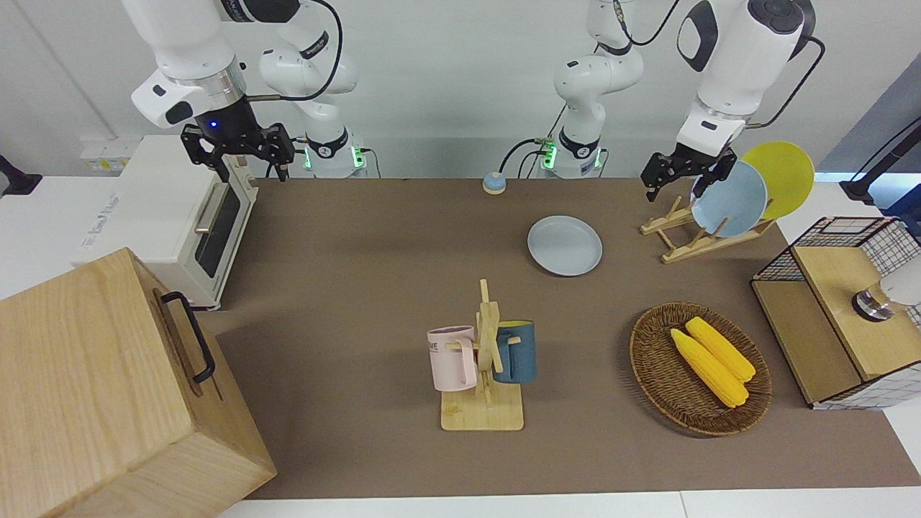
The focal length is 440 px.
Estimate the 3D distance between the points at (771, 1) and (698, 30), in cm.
9.1
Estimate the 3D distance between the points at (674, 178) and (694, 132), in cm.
13.5
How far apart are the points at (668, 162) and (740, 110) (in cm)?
14.1
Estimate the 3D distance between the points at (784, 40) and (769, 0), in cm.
5.8
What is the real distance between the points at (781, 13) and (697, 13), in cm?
11.8
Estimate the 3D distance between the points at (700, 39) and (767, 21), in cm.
9.3
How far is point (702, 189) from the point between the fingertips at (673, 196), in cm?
5.0
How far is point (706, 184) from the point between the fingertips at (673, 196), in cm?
5.9
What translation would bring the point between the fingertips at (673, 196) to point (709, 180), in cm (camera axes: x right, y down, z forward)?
4.5, -2.3, -4.3
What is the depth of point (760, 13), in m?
0.56
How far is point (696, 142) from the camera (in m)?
0.65
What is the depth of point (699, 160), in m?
0.72
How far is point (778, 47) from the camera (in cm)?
56.3
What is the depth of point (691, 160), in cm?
72.9
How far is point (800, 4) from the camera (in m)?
0.63
